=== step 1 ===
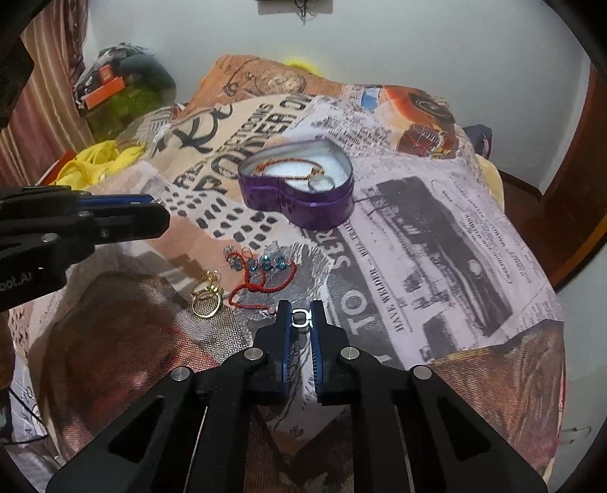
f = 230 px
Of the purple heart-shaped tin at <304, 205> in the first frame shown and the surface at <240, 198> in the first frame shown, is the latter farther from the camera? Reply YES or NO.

YES

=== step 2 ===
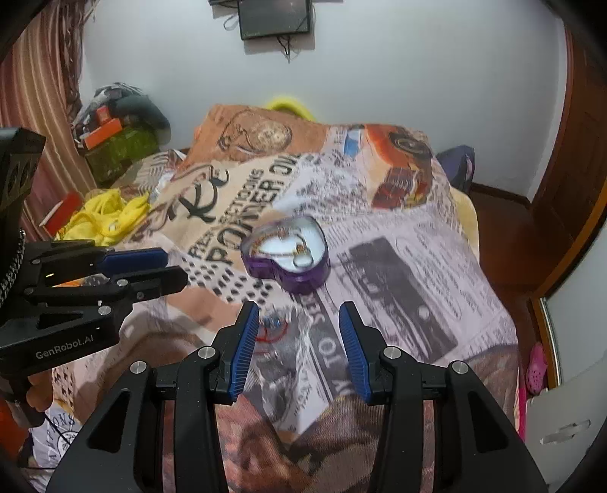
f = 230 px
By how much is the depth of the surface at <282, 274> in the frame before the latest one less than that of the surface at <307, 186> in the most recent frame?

8.5 in

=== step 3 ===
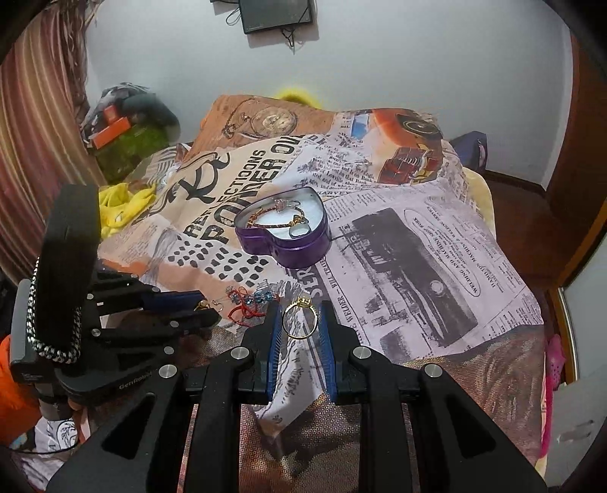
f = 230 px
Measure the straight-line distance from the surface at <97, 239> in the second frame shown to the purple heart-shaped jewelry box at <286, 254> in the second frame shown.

roughly 22.6 in

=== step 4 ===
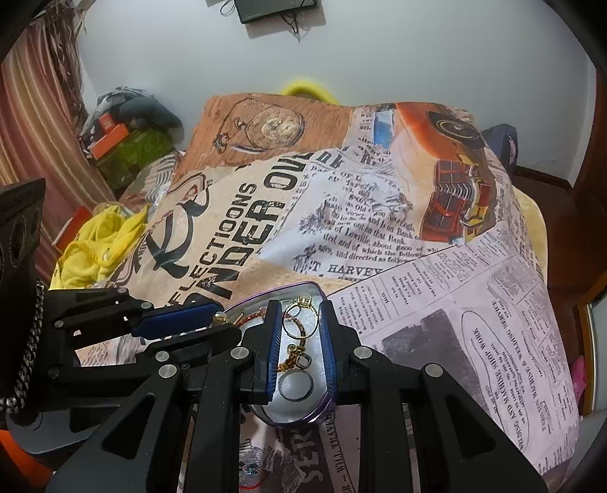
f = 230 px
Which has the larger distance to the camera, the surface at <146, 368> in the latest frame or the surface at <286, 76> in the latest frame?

the surface at <286, 76> in the latest frame

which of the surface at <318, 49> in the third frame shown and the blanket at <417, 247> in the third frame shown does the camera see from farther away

the surface at <318, 49> in the third frame shown

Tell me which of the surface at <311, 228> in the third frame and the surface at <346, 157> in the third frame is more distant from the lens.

the surface at <346, 157> in the third frame

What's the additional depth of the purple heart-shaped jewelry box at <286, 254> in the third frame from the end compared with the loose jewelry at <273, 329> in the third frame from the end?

roughly 1.7 in

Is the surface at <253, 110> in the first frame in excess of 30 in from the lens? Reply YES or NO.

NO

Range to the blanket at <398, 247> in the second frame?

roughly 10.9 in

